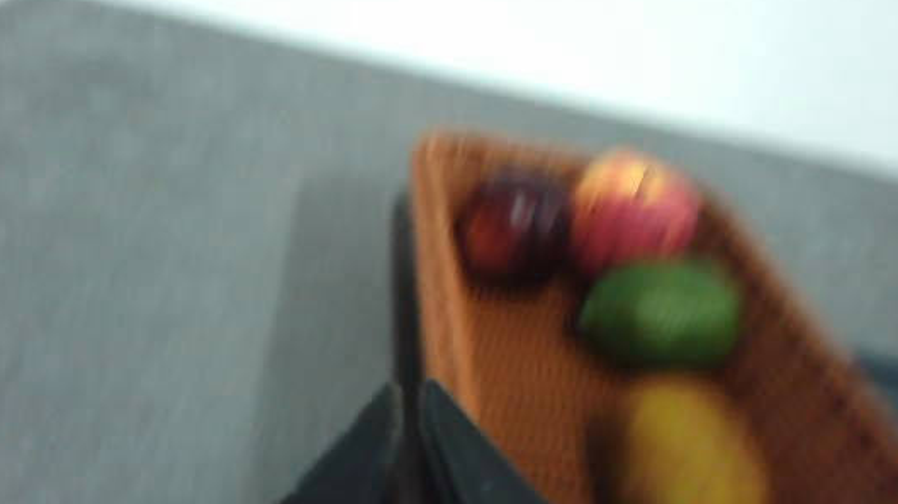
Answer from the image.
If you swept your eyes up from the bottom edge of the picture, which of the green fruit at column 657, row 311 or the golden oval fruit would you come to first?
The golden oval fruit
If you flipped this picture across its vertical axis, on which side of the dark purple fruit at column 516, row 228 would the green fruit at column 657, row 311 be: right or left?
Left
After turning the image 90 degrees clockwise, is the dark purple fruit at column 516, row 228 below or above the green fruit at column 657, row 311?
Above
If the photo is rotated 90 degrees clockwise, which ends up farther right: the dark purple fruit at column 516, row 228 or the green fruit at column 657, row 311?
The dark purple fruit
